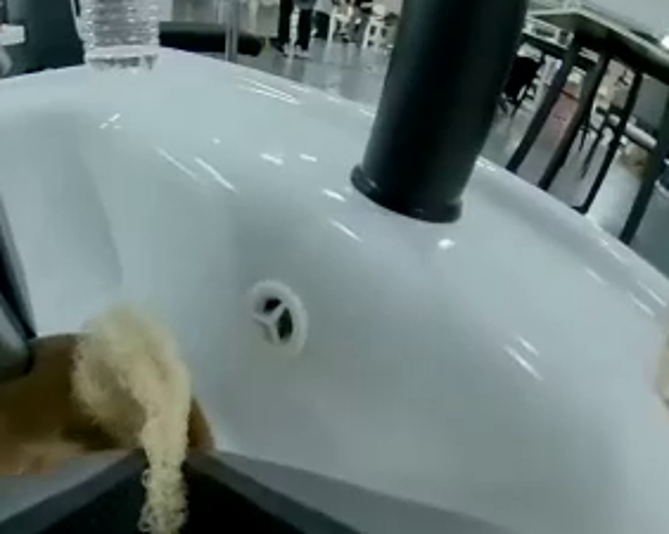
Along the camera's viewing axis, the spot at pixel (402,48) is 121 millimeters out.
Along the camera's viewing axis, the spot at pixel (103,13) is 199 millimeters out.
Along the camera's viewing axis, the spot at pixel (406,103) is 125 millimeters out.
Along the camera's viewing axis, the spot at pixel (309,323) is 121 millimeters out.
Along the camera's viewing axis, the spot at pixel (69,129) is 168 millimeters out.
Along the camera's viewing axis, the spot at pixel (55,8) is 1479 millimeters out.
